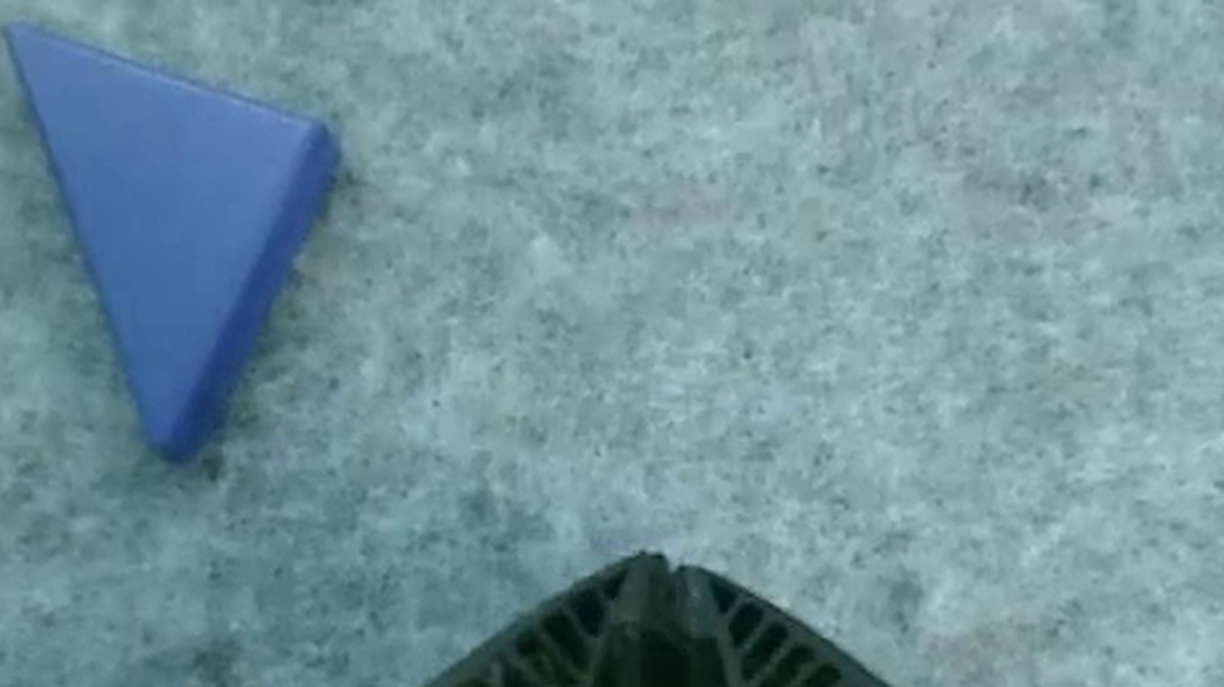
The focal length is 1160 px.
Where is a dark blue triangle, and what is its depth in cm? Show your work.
Location: (171, 215)
Endpoints: (80, 248), (338, 157)
Apparent span = √((338 − 80)² + (248 − 157)²) = 274 px
True span ≈ 3.3 cm
Distance = focal length × true span ÷ apparent span = 1160 × 3.3 ÷ 274 = 14.0 cm
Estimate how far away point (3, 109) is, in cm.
16.3
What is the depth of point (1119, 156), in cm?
15.6
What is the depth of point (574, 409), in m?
0.149
